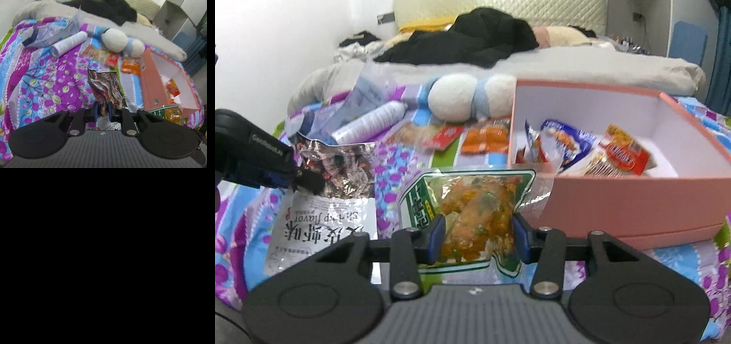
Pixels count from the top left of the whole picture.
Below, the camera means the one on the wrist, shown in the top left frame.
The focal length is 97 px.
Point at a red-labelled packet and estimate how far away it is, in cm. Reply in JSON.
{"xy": [112, 60], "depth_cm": 43.4}
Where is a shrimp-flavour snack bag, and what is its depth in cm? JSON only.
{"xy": [107, 89], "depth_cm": 15.3}
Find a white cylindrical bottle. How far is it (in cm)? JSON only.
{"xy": [70, 44], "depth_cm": 36.7}
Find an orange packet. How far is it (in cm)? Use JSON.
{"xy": [130, 66], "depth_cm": 43.0}
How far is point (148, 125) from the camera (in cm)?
6.3
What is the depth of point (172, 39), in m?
1.560
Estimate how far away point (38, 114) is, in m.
0.211
